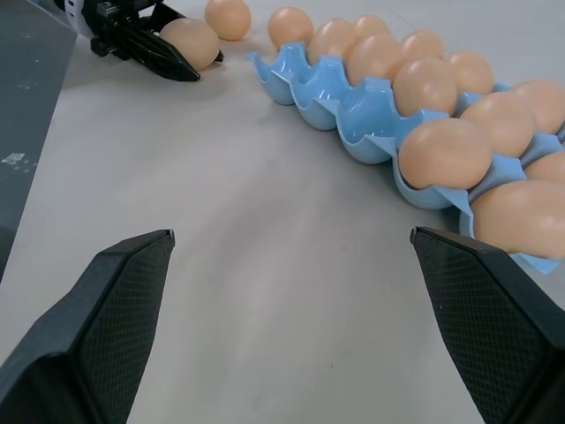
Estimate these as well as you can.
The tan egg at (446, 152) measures 45 millimeters across.
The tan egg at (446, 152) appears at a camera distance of 175 millimeters.
